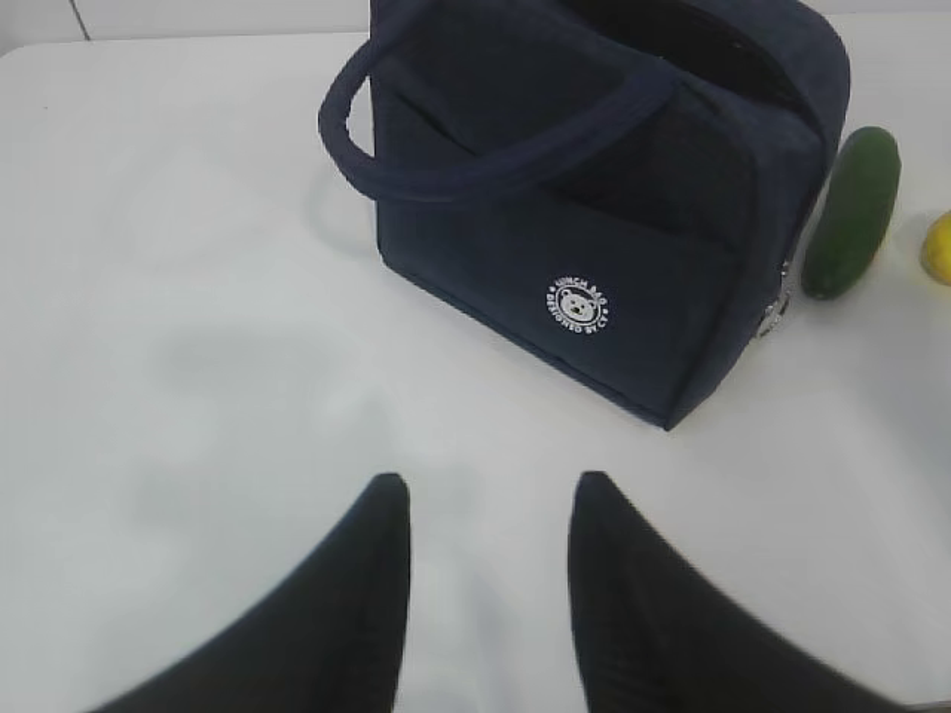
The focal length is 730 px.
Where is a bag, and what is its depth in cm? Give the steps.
Pixel: (624, 193)
Endpoints: (365, 42), (798, 246)
Apparent size = √((798 − 365)² + (246 − 42)²) = 479 px
Actual size ≈ 21.1 cm
Distance from the camera = focal length × actual size / apparent size = 730 × 21.1 / 479 = 32.2 cm
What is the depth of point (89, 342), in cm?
42.8
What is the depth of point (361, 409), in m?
0.401
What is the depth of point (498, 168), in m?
0.262
